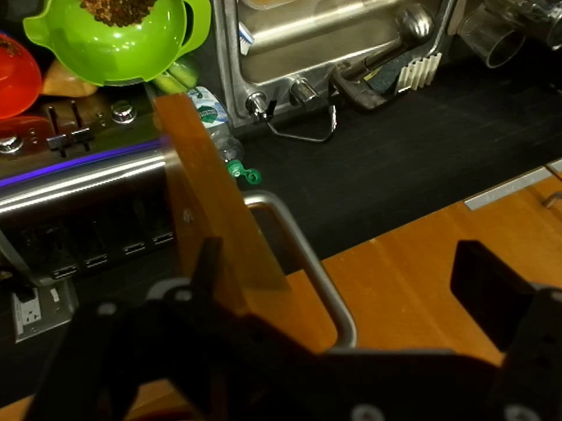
Of point 93,179 and point 506,88, which one is farther from the camera?
Point 506,88.
Ranking point 353,156 and point 382,248 by distance from the camera, which comes out farther?
Point 353,156.
For this image, determine the depth of point 301,223.
91.7 cm.
